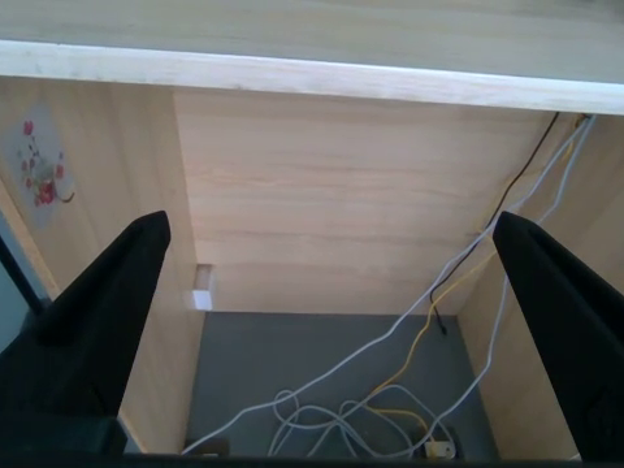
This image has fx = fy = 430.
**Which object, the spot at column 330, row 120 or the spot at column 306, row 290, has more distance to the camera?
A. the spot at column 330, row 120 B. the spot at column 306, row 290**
B.

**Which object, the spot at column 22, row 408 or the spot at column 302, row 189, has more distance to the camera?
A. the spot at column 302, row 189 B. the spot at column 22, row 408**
A.

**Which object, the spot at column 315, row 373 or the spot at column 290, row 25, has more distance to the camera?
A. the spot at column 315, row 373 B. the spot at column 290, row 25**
A.

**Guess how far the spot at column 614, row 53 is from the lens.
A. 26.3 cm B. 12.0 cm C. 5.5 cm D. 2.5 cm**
A.

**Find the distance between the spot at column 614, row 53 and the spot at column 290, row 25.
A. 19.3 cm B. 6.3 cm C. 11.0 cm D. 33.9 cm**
A.

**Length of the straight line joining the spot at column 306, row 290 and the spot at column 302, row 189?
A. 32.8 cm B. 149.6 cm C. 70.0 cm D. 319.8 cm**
A.

